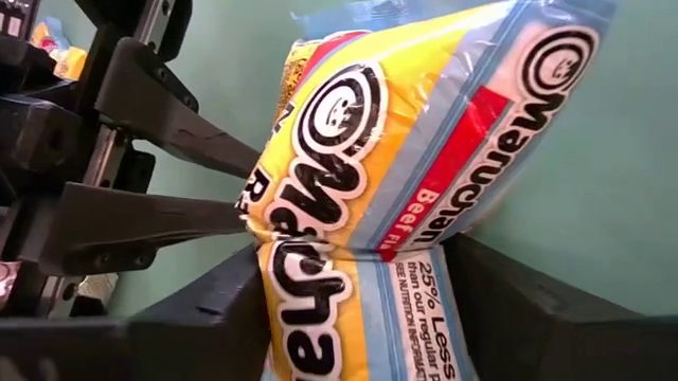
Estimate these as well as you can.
- What's the distance to the spot at pixel (202,31) from the camera position?
Options: 0.896 meters | 1.780 meters | 0.227 meters | 0.451 meters
- 0.227 meters
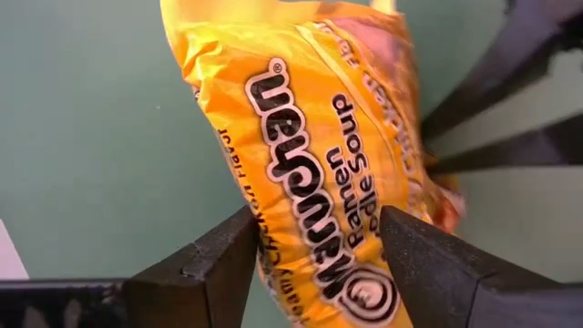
- What's the distance to the spot at pixel (344,152) from the camera position?
Options: 0.047 meters | 0.101 meters
- 0.101 meters
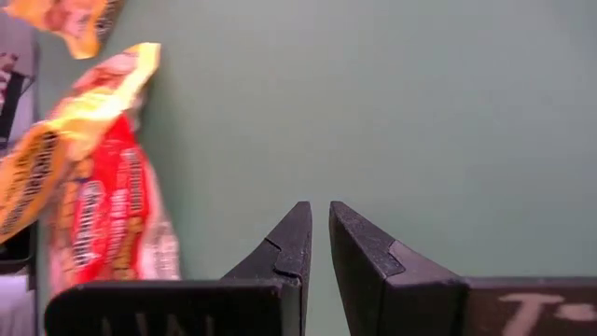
- What's the distance to the spot at pixel (510,176) from the camera position?
Options: 0.089 meters | 0.129 meters
- 0.129 meters
